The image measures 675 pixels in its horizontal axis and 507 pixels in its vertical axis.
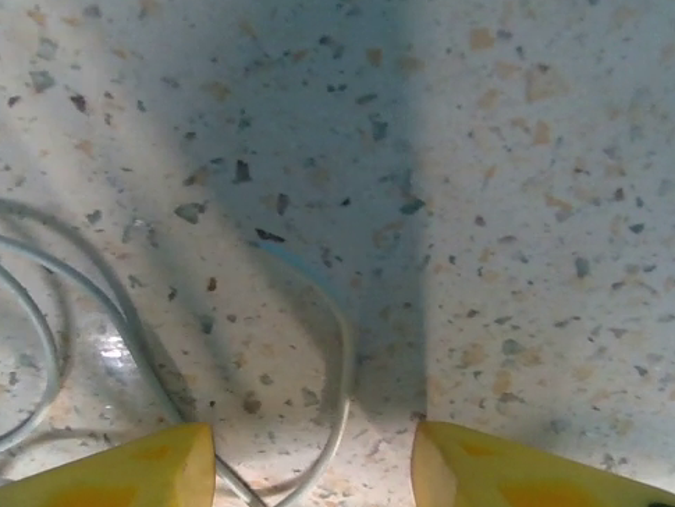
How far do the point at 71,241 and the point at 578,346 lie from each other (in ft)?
0.258

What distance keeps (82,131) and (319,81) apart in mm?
34

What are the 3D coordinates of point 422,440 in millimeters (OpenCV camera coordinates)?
(14, 30, 89)

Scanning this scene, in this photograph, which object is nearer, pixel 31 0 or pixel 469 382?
pixel 31 0

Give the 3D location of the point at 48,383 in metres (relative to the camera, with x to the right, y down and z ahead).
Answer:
(-0.049, 0.022, 0.090)

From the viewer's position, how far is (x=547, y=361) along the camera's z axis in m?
0.086

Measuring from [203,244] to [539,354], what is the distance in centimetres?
5.4

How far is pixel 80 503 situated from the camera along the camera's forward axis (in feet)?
0.230

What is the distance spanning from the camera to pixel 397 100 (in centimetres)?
7.2

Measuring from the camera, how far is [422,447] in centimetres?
8.9

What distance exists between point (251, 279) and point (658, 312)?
0.060 m

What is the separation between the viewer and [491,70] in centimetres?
7.0

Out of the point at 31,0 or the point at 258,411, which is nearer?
the point at 31,0

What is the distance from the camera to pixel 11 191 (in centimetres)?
7.7

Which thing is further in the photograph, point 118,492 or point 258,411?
point 258,411

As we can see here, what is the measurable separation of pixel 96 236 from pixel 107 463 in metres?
0.033

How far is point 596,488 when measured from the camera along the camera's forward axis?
0.069m

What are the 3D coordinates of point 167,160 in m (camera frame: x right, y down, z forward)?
(-0.024, -0.013, 0.075)

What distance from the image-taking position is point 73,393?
91 millimetres

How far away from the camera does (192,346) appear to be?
0.086 metres
